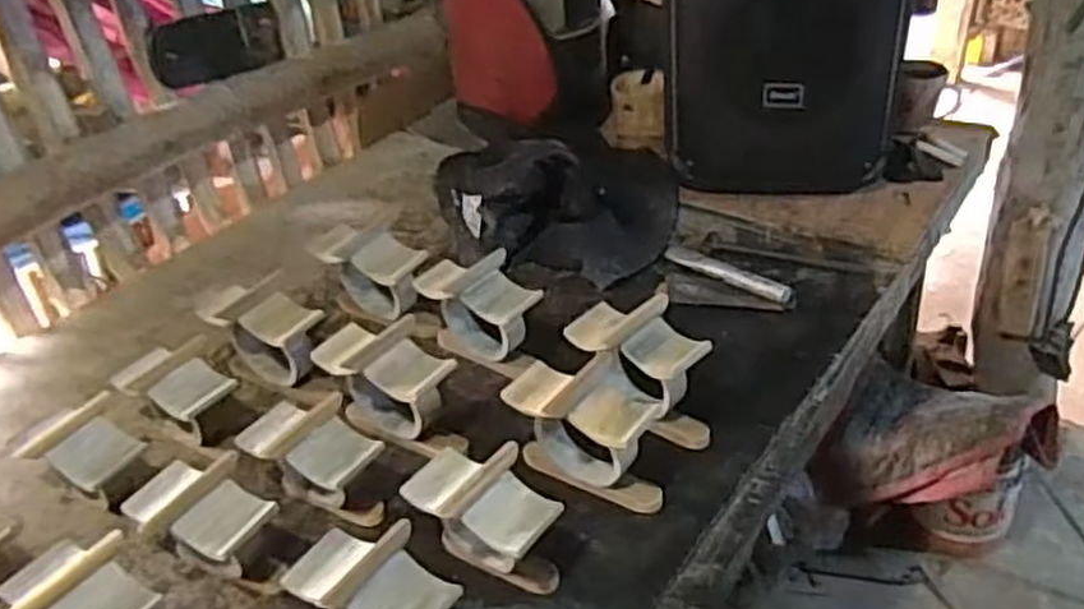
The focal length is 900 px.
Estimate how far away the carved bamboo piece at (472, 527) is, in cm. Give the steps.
Edges: (438, 451), (556, 589)
Real size ≈ 13.1 cm
Size in the image = √((556 − 438)² + (589 − 451)²) = 182 px
Depth = focal length × real size / size in the image = 900 × 13.1 / 182 = 64.8 cm
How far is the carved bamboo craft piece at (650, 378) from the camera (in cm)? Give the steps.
Edges: (587, 309), (707, 446)
Real size ≈ 15.7 cm
Size in the image = √((707 − 587)² + (446 − 309)²) = 182 px
Depth = focal length × real size / size in the image = 900 × 15.7 / 182 = 77.6 cm
